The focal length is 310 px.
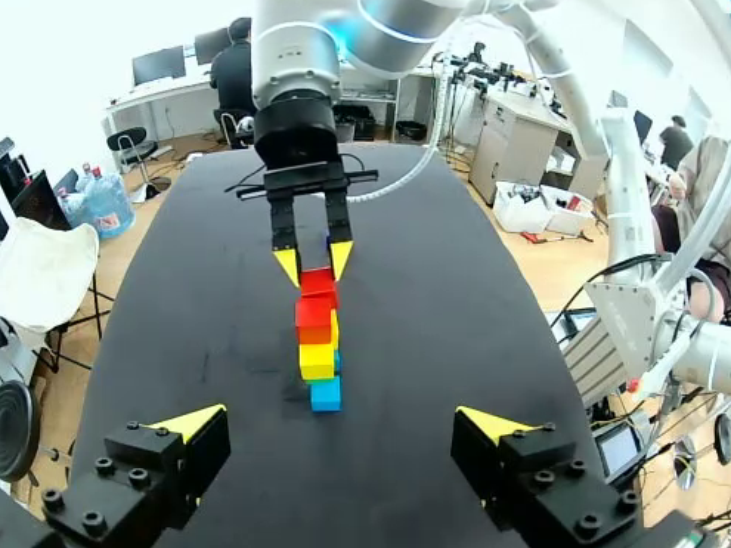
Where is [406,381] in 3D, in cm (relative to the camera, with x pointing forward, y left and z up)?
(35.1, -5.0, -12.6)

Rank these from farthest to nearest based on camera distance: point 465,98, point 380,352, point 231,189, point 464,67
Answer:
point 465,98
point 464,67
point 231,189
point 380,352

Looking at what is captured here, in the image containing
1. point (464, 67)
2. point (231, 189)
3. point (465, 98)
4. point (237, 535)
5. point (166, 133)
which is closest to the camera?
point (237, 535)

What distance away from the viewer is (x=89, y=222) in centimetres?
142.3

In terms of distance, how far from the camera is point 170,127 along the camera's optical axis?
266.3 centimetres

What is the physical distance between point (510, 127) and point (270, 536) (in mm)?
2185

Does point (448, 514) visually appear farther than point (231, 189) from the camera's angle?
No

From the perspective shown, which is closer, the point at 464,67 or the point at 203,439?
the point at 203,439

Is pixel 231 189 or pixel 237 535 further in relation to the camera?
pixel 231 189

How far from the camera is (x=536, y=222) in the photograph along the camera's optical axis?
1904 mm

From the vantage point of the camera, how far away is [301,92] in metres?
0.246

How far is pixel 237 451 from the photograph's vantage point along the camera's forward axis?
0.269 metres

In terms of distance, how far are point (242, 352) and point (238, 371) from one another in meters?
0.027

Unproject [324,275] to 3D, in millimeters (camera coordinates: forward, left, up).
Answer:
(295, 39, -1)

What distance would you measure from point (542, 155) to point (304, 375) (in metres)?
2.241

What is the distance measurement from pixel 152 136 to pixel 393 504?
385.8 cm

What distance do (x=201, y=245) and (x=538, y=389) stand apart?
1.871 ft

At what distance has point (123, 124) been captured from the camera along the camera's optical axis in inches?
93.62

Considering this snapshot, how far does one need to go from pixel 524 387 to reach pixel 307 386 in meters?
0.281

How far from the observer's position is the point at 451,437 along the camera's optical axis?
305mm

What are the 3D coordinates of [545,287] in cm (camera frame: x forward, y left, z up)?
(162.1, -107.0, -5.9)

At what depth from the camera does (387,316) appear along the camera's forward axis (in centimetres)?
41.6

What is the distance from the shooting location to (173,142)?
2708 millimetres
